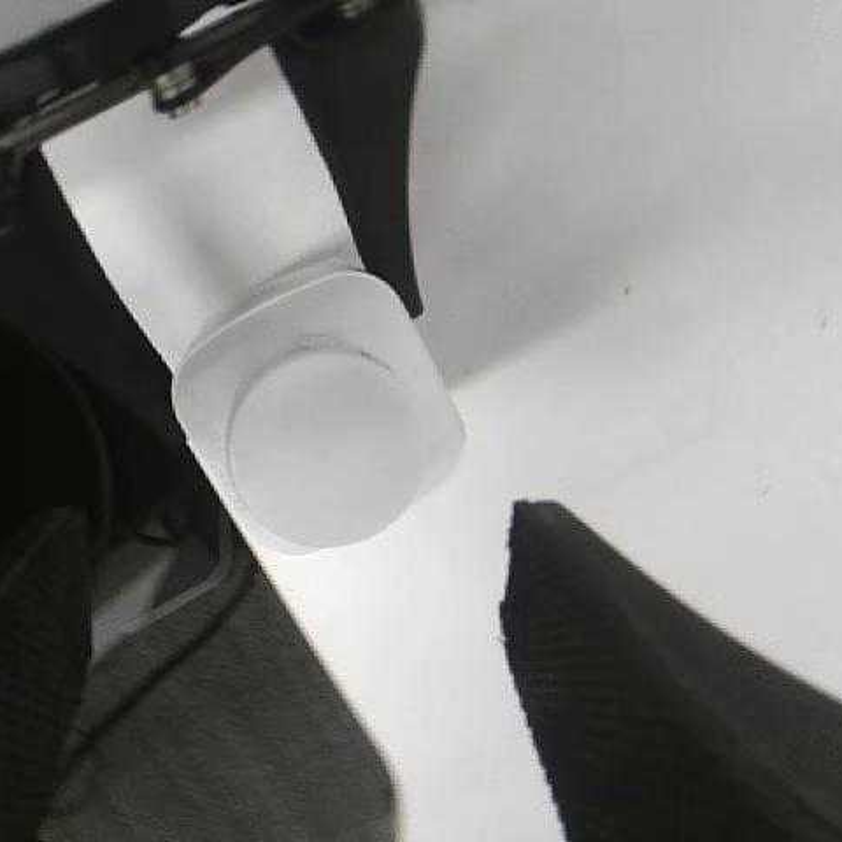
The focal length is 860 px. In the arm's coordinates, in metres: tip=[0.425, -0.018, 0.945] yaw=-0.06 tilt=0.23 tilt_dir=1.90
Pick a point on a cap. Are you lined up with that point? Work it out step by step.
Cap: pixel (323, 437)
Where the gripper would land: (318, 466)
Offset right in the picture ≈ 0.002 m
Offset up in the picture ≈ 0.006 m
Picture right, in the arm's axes = (cos(yaw), sin(yaw)) = (cos(-0.06), sin(-0.06)) = (0.998, -0.060)
Picture up, in the arm's axes = (-sin(yaw), cos(yaw)) = (0.060, 0.998)
Move = offset right · picture right + offset up · picture up = 0.002 · (0.998, -0.060) + 0.006 · (0.060, 0.998) = (0.002, 0.006) m
New position = tip + move = (0.425, -0.018) + (0.002, 0.006) = (0.427, -0.012) m
Length of the move = √(0.002² + 0.006²) = 0.006 m
Lined up (within 0.02 m)? 0.006 < 0.02, so yes
